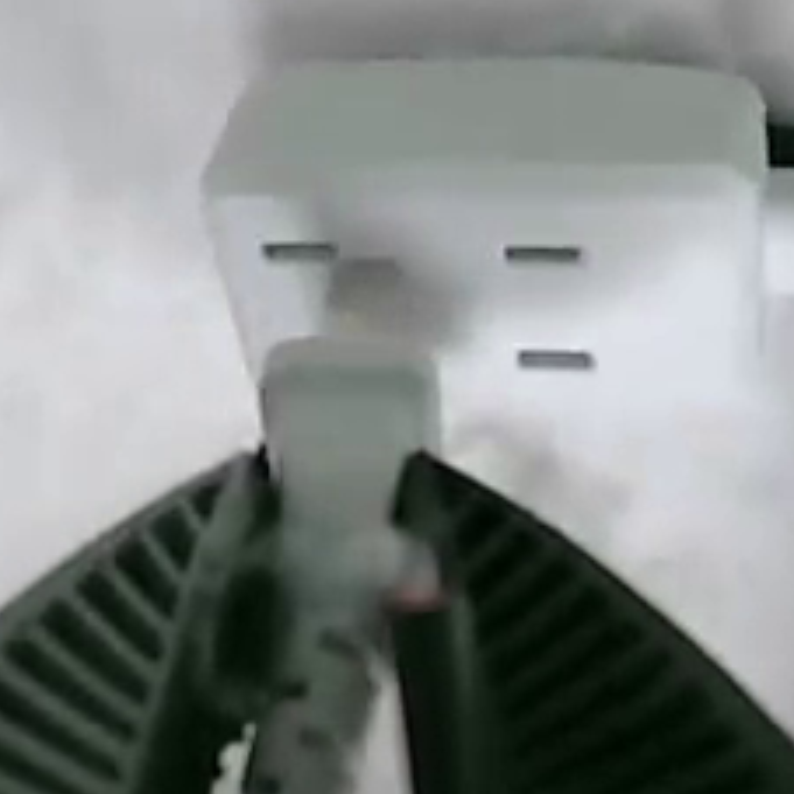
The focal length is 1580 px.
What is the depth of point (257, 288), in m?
0.150
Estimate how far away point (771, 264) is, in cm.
15.4
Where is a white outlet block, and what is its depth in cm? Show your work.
Position in the image: (529, 218)
Endpoints: (215, 234), (760, 234)
Span in the image = 760 − 215 = 545 px
True span ≈ 4.9 cm
Depth = focal length × true span ÷ span in the image = 1580 × 4.9 ÷ 545 = 14.2 cm
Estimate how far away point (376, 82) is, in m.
0.151
